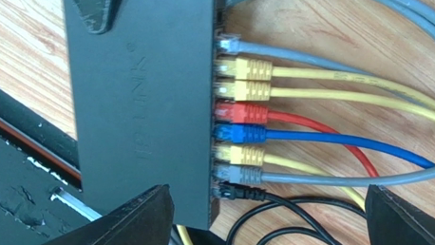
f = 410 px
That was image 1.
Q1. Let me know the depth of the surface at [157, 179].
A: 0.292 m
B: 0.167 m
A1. A

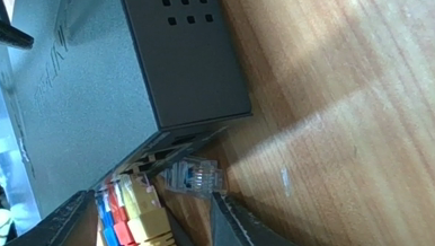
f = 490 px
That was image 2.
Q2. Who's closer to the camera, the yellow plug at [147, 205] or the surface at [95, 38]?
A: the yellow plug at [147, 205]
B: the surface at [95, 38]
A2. B

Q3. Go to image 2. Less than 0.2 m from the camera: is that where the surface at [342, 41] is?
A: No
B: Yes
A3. B

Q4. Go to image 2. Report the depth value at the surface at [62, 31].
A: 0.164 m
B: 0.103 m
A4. A

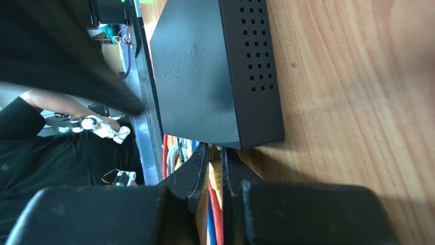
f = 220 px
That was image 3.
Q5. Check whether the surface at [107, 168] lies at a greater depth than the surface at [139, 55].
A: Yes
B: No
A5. A

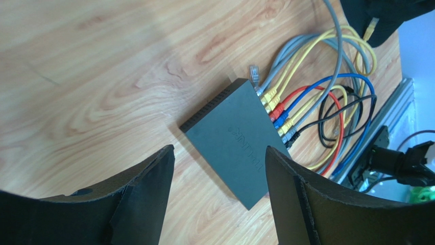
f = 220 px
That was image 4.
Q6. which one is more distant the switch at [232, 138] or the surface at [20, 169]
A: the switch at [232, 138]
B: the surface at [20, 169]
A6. A

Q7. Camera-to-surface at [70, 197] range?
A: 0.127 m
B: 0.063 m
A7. B

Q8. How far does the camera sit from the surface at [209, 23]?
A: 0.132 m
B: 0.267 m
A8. B

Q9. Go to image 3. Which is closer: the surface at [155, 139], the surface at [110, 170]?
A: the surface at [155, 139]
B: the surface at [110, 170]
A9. A

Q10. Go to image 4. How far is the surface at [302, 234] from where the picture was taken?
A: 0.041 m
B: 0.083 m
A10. B

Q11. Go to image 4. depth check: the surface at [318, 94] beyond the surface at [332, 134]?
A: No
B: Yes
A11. A

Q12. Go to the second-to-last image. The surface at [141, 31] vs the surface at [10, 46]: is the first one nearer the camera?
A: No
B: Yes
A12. A

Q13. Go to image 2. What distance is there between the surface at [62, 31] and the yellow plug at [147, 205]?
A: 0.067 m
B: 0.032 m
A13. A

